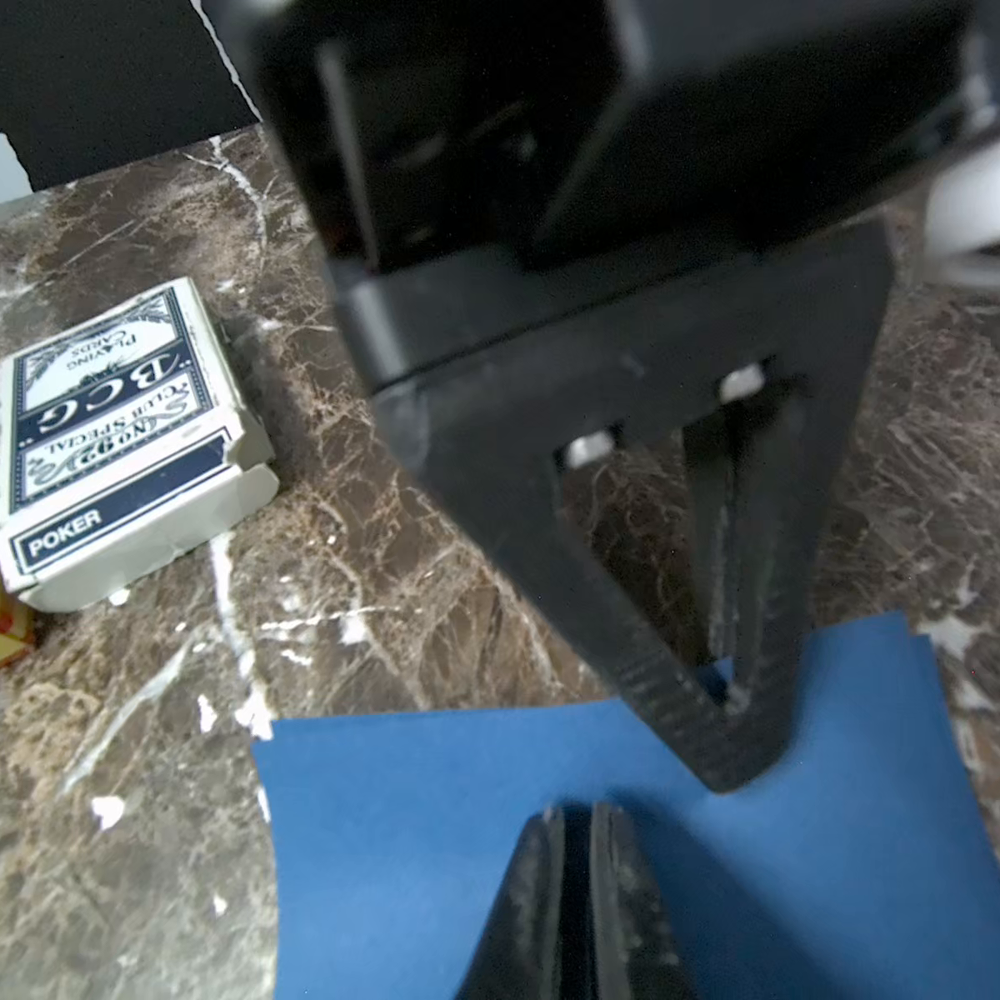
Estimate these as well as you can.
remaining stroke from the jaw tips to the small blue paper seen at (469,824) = 0.6 centimetres
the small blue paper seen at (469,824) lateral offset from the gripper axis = 1.9 centimetres left
